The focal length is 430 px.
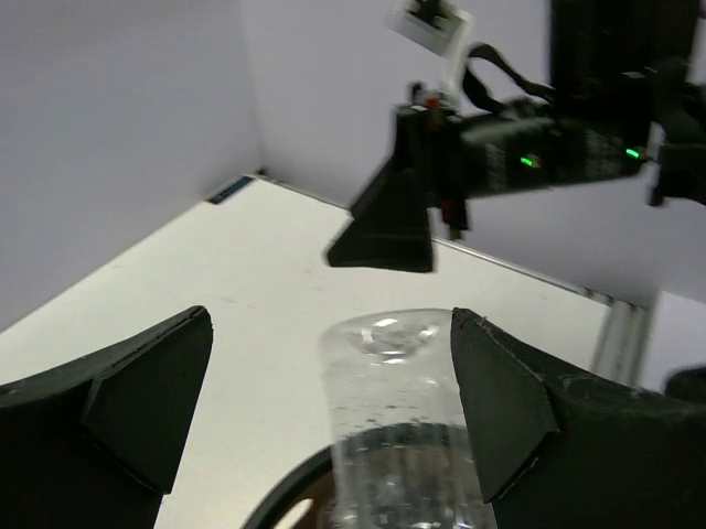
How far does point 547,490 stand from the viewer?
0.076 meters

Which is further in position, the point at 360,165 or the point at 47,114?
the point at 360,165

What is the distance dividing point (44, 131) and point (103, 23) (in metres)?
0.165

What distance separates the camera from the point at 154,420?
108mm

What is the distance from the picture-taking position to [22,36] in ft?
1.668

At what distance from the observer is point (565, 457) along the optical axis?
2.74 inches

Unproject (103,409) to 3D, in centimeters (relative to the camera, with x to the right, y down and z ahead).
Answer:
(-4.8, 2.8, 8.6)

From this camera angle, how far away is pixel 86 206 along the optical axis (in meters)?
0.645

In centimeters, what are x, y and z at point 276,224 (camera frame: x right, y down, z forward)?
(-12.1, -7.9, 77.1)

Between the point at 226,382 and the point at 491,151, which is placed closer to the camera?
the point at 491,151

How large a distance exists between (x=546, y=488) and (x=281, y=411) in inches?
18.16

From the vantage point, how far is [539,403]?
7.9 centimetres

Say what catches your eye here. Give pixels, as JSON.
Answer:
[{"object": "plastic water bottle", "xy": [392, 441]}]

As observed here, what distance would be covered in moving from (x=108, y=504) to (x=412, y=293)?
0.568 m

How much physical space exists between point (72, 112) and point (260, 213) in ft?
1.060

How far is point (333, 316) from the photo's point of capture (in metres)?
0.610

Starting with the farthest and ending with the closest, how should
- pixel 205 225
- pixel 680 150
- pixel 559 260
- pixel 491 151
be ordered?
pixel 205 225 > pixel 559 260 > pixel 491 151 > pixel 680 150

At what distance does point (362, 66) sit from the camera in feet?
2.218
